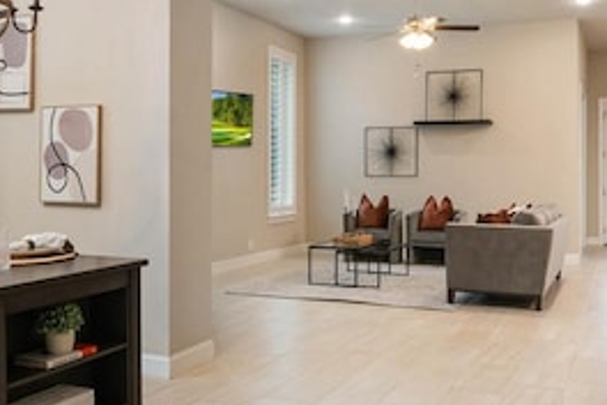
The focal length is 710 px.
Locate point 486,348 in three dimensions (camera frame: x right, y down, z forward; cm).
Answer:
(123, 97, 471)

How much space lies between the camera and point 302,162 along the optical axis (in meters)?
10.1

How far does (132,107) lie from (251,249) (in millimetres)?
4640

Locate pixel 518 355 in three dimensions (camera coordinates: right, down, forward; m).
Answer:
(1.39, 0.98, 4.54)

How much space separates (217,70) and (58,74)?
144 inches

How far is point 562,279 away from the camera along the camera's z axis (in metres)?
7.74

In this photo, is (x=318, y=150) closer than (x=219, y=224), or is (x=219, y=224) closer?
(x=219, y=224)

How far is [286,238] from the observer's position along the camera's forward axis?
9575mm

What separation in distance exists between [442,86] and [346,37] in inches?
60.9

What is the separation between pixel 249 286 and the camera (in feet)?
23.7

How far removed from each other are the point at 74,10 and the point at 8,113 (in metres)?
0.81

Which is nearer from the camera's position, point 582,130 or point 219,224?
point 219,224

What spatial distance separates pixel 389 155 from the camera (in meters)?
9.73

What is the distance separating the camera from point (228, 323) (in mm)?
5544

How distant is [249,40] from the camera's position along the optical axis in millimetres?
8611

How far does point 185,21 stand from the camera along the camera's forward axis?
13.9ft

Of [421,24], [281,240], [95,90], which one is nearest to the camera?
[95,90]

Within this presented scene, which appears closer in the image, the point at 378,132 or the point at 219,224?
the point at 219,224

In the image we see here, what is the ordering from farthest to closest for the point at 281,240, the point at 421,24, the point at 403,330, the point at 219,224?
the point at 281,240
the point at 219,224
the point at 421,24
the point at 403,330

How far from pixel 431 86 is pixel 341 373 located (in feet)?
20.2

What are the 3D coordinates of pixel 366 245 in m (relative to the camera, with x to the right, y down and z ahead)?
(0.63, 0.41, 6.92)

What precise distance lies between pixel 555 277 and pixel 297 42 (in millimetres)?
4915

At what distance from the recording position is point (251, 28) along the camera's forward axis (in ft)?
28.4
